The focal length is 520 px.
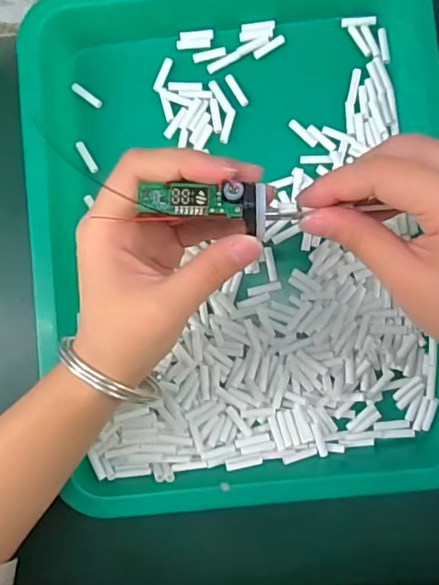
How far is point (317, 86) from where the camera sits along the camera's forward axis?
0.35 metres

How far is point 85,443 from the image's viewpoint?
0.28 meters

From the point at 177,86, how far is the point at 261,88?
56 mm

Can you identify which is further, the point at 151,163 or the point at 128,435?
the point at 128,435

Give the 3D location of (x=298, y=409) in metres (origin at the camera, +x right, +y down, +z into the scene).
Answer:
(0.051, 0.074, 0.326)

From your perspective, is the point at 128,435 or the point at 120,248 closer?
the point at 120,248

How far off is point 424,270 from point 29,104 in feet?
0.89

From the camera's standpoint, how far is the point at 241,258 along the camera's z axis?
0.23 metres

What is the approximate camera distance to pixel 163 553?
33.7cm

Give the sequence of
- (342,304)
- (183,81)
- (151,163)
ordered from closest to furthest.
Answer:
(151,163), (342,304), (183,81)

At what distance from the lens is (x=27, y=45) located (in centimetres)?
34.4

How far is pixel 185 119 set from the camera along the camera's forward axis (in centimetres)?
35.4

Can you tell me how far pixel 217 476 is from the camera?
31.7 centimetres

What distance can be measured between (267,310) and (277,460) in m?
0.10

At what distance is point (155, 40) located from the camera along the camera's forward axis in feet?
1.18

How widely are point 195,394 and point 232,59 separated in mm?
225

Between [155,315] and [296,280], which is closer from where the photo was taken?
[155,315]

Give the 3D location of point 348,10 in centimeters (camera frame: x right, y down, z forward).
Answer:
(8.7, -18.9, 34.7)

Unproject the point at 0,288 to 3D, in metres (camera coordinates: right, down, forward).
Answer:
(-0.146, -0.002, 0.361)

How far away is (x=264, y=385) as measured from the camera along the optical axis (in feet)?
1.08

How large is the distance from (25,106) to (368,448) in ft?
1.01

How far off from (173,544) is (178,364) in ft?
0.38

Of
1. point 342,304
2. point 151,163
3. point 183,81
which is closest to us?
point 151,163
